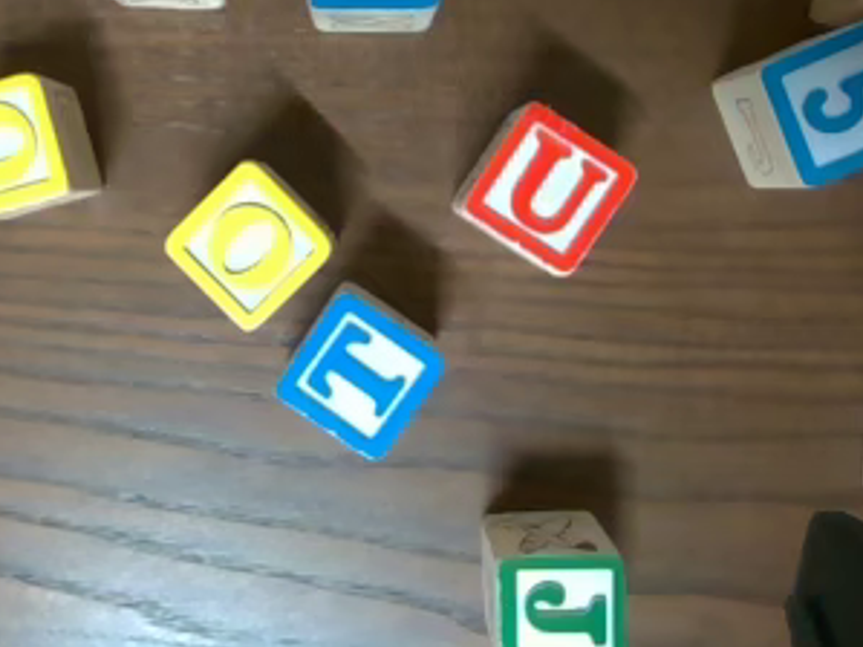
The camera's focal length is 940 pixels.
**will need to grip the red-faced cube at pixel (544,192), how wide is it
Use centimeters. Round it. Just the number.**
3

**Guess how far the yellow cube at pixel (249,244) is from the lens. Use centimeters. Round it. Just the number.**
22

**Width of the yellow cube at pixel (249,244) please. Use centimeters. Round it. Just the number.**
3

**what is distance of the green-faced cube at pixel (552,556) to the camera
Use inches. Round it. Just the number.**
9

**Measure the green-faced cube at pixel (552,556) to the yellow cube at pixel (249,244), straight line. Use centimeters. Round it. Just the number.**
10

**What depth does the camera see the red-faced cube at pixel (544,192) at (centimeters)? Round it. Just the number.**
21

